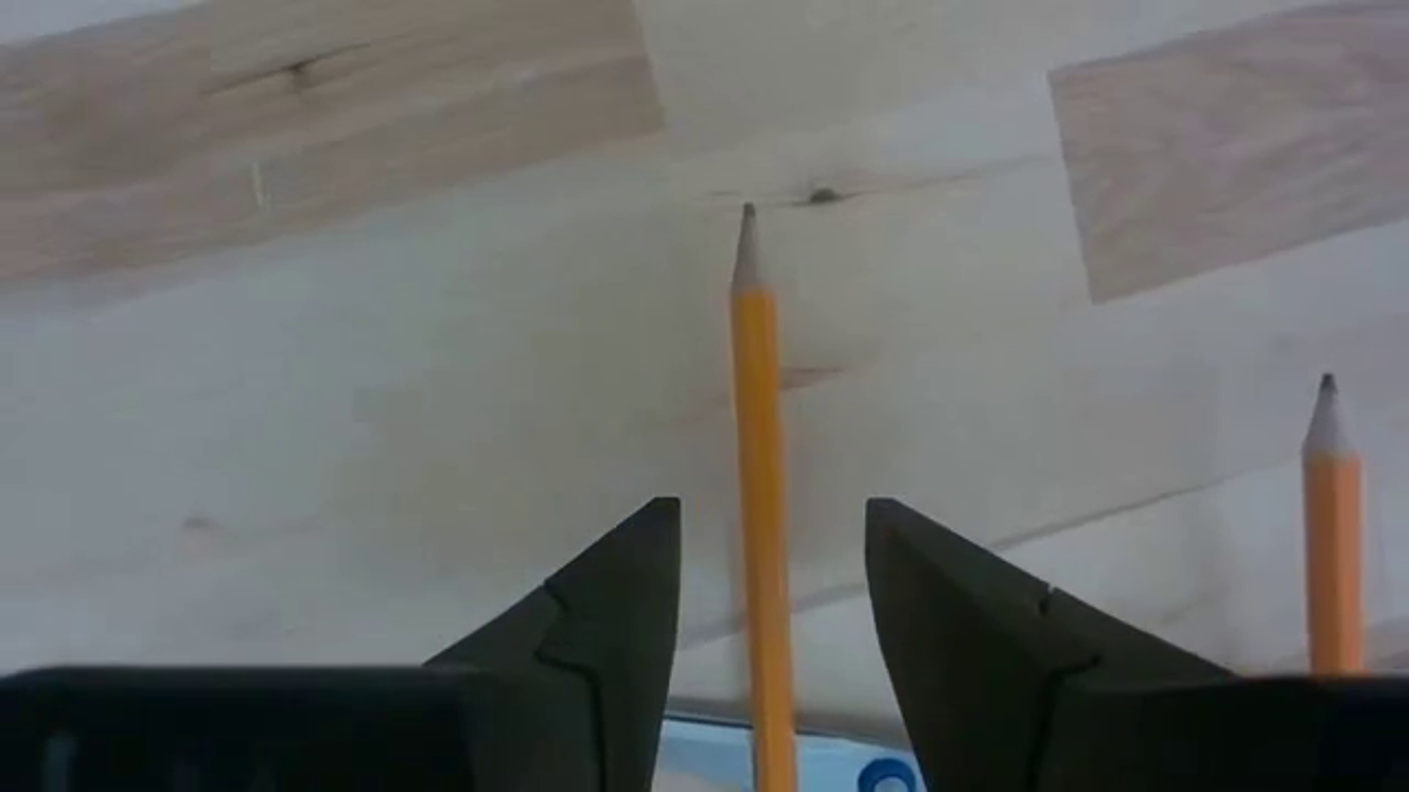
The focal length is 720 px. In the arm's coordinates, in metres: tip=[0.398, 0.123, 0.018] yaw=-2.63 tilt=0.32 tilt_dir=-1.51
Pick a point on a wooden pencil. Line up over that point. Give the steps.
Wooden pencil: pixel (760, 485)
Where the gripper would land: (742, 485)
Offset right in the picture ≈ 0.004 m
Offset up in the picture ≈ 0.000 m
Picture right, in the arm's axes = (cos(yaw), sin(yaw)) = (cos(-2.63), sin(-2.63)) = (-0.872, -0.490)
Picture up, in the arm's axes = (-sin(yaw), cos(yaw)) = (0.490, -0.872)
Move = offset right * picture right + offset up * picture up = 0.004 * (-0.872, -0.490) + 0.000 * (0.490, -0.872) = (-0.003, -0.002) m
Goal = tip + move = (0.398, 0.123) + (-0.003, -0.002) = (0.395, 0.121) m
Length of the move = sqrt((-0.003)^2 + (-0.002)^2) = 0.004 m
Already lined up (within 0.02 m)? 0.004 < 0.02, so yes
